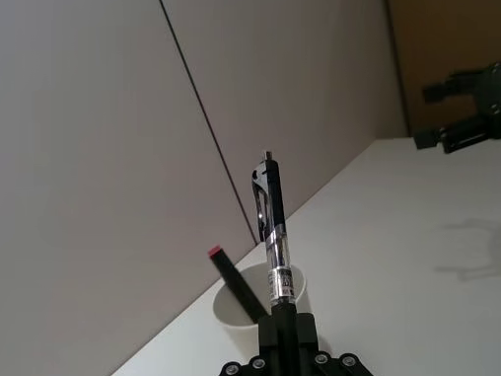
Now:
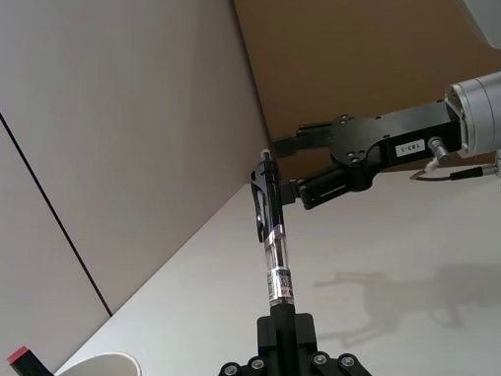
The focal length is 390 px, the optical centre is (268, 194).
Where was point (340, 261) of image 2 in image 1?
[468, 207]
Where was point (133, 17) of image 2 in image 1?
out of view
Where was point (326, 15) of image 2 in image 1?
out of view
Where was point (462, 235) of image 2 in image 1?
out of view
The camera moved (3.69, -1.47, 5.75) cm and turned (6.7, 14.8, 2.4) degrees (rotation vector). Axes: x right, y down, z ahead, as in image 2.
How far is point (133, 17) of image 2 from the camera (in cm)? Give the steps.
In image 1: out of view, so can't triangulate
Depth ≈ 60.1 cm
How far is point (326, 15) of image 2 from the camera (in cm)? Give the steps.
In image 1: out of view, so can't triangulate
Depth ≈ 74.5 cm
